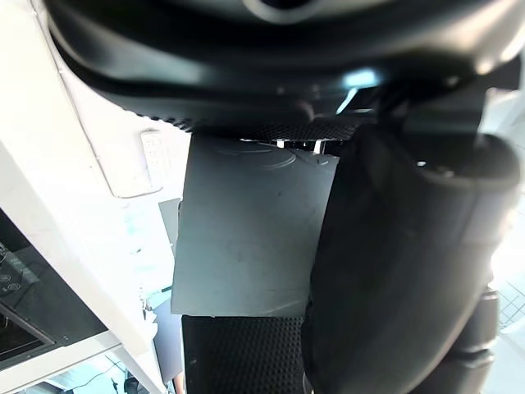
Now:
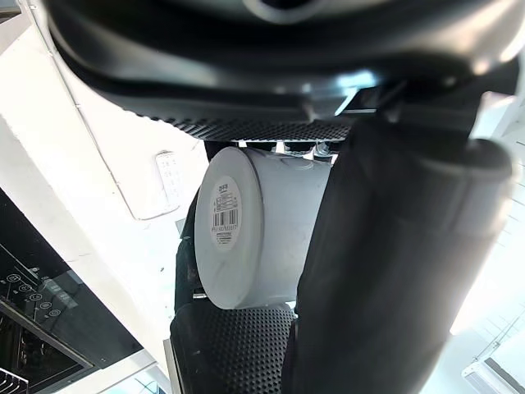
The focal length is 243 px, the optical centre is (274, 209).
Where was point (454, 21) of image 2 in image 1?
on the gripper
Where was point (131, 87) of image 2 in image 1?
on the gripper
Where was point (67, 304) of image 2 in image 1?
[28, 278]
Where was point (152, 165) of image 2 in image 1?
[136, 142]
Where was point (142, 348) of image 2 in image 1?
[107, 329]
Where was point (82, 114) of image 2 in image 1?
[64, 80]
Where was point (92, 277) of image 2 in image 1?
[53, 255]
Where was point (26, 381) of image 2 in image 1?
out of view
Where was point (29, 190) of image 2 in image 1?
out of view
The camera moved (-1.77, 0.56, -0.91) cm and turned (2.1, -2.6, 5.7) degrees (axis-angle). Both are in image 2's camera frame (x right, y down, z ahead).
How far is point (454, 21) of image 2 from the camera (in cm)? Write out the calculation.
In image 1: it moves with the camera, so can't triangulate
Depth ≈ 3.8 cm
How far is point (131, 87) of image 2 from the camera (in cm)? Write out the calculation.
In image 1: it moves with the camera, so can't triangulate
Depth ≈ 4.7 cm
